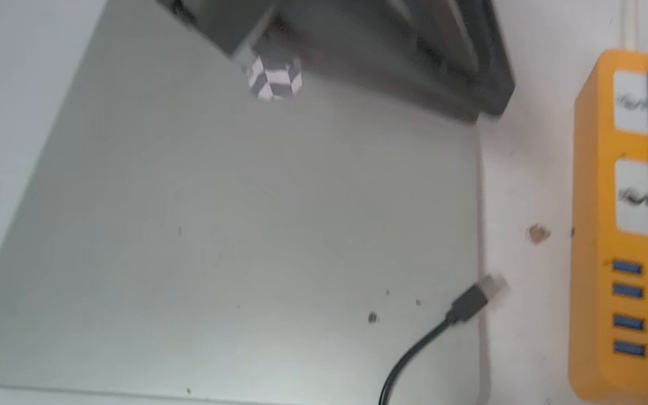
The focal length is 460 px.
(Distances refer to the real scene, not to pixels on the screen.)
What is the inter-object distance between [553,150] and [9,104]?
0.305 m

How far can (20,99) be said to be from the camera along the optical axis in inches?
11.08

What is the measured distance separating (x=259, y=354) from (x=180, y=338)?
3.5 centimetres

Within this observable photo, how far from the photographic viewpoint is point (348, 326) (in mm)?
200

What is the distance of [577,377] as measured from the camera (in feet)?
0.585

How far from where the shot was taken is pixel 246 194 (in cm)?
23.4

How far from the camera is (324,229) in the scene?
0.223m

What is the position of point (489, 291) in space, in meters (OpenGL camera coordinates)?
(0.077, -0.038, -0.203)

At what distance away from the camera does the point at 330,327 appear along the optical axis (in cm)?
20.0

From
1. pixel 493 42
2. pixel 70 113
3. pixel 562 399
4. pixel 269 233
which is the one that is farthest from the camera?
pixel 70 113

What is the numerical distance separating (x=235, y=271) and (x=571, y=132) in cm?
19.1

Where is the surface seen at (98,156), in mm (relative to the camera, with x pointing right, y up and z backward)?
(-116, 21, -251)

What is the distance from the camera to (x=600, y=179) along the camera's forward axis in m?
0.192

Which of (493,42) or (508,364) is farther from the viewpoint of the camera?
(508,364)

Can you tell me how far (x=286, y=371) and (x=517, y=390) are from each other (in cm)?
9.8

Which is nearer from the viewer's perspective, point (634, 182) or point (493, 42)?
point (493, 42)

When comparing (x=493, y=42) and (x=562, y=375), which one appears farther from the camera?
(x=562, y=375)

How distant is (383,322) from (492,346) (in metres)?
0.049

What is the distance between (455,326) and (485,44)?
0.110m

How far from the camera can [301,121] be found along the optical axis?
253 mm

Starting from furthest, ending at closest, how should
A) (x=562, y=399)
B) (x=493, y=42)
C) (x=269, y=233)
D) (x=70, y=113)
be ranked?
(x=70, y=113) > (x=269, y=233) > (x=562, y=399) > (x=493, y=42)

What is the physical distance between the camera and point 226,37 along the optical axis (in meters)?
0.154

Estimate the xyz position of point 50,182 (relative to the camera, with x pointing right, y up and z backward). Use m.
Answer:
(-0.137, 0.009, -0.246)
